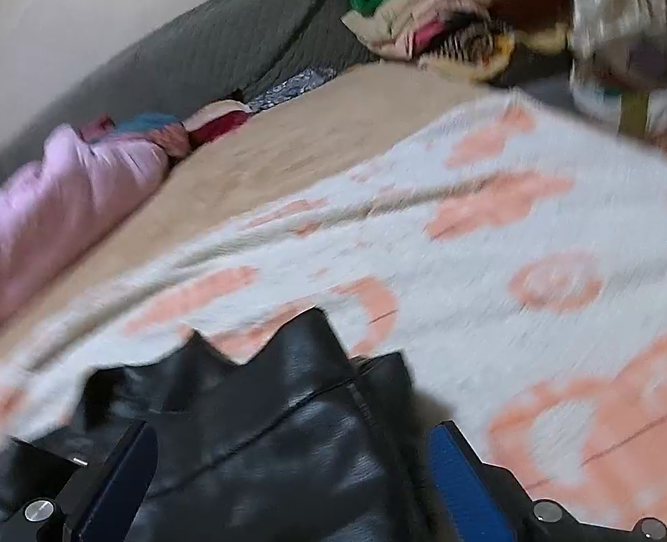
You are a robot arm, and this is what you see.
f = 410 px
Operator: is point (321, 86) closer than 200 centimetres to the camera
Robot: yes
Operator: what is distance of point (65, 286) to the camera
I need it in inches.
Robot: roughly 32.3 inches
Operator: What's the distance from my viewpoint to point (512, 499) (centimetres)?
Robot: roughly 7.3 centimetres
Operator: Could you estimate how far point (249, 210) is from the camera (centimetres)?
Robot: roughly 63.3 centimetres
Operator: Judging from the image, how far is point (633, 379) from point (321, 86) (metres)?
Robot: roughly 1.576 metres
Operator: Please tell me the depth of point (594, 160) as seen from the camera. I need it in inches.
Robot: roughly 13.8 inches
